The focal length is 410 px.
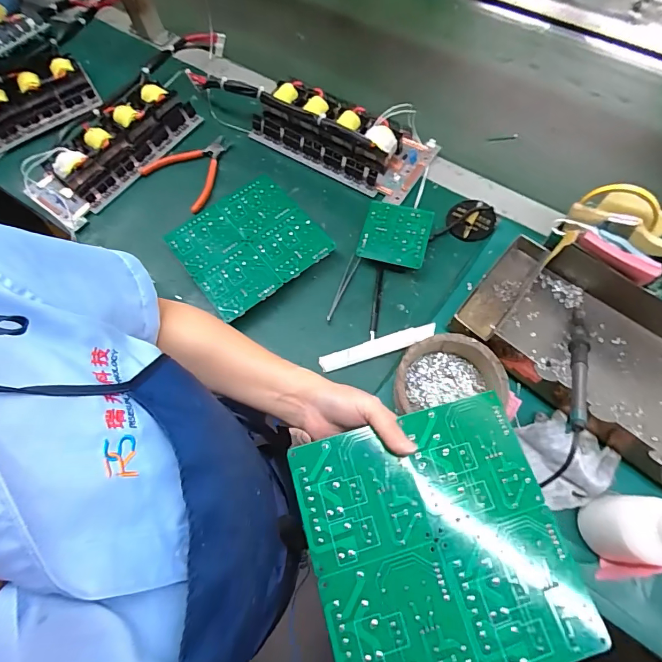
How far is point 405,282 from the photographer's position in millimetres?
580

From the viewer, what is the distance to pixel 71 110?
2.303ft

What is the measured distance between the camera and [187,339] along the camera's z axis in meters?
0.376

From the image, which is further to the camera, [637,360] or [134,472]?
[637,360]

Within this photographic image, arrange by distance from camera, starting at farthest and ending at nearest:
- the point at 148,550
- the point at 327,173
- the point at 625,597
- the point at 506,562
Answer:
1. the point at 327,173
2. the point at 625,597
3. the point at 506,562
4. the point at 148,550

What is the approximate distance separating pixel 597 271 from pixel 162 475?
55.8cm

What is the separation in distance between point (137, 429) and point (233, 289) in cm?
33.8

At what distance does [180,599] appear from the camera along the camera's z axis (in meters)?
0.227

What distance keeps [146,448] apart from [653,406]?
1.807 feet

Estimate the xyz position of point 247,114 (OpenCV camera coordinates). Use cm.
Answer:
(-14.2, -37.2, 69.6)

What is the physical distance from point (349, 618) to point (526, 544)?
139 mm

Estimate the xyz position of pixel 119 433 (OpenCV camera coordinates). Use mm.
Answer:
(-119, 58, 229)

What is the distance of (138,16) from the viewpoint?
2.452 ft

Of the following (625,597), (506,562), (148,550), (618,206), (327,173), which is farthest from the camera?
(327,173)

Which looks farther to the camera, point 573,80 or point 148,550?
point 573,80

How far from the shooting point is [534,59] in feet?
2.384

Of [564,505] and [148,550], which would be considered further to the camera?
[564,505]

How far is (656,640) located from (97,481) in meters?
0.540

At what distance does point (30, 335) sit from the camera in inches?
8.53

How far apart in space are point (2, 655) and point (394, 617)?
228 mm

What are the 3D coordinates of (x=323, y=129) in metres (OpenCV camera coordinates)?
(-0.012, -0.318, 0.643)

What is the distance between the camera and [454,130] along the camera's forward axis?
2.203 ft

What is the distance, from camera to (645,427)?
1.557 feet
